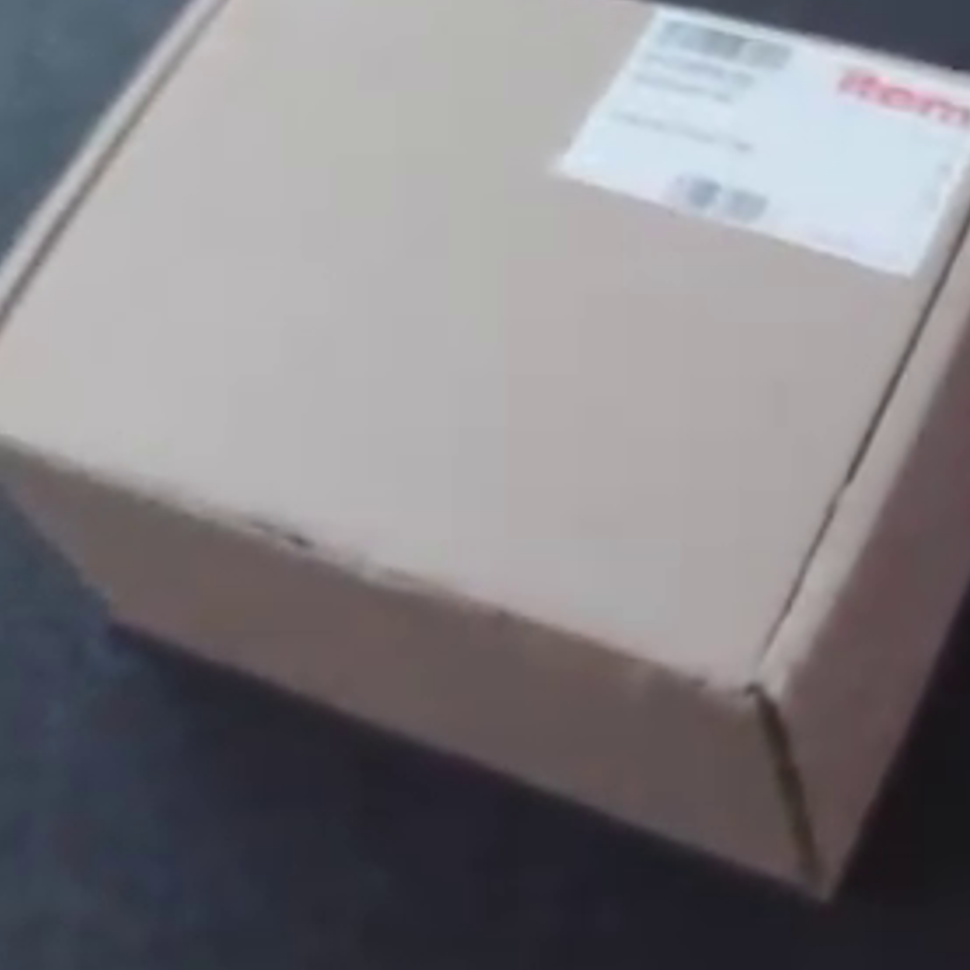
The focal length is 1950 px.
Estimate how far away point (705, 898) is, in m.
0.363
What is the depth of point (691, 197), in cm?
31.9
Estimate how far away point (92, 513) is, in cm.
34.9
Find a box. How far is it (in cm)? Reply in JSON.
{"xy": [530, 369], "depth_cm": 31.0}
